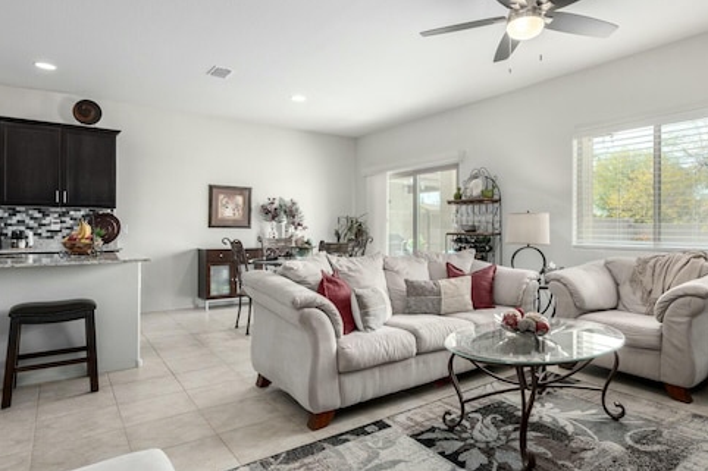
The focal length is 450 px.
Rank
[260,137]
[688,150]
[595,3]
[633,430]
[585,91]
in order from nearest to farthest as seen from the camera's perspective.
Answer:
[633,430], [595,3], [688,150], [585,91], [260,137]

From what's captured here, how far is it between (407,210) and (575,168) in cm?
297

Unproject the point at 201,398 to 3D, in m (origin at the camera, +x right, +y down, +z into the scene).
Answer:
(-1.02, 1.11, 3.20)

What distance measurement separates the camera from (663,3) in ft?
9.93

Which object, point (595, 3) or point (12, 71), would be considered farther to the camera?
point (12, 71)

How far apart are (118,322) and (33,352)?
560mm

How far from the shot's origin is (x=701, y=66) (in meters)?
3.52

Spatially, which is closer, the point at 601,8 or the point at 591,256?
the point at 601,8

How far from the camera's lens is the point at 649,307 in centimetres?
342

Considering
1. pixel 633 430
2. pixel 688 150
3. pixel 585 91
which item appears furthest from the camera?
pixel 585 91

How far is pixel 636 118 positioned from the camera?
3.95m

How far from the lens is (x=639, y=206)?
4.03 metres

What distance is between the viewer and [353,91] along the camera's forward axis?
529 centimetres

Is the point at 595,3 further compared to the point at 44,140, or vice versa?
the point at 44,140

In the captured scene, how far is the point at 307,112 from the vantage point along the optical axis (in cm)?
627

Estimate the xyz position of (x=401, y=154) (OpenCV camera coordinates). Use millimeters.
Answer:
(748, -1244, 6913)

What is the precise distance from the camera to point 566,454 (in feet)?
7.36

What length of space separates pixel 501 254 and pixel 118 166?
4.97 meters

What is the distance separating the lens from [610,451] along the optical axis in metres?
2.25

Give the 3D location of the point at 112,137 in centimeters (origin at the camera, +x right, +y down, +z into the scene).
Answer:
(-295, -121, 579)

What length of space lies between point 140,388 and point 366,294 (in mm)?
1806

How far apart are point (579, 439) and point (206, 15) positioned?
148 inches

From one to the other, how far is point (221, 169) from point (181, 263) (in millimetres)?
1453
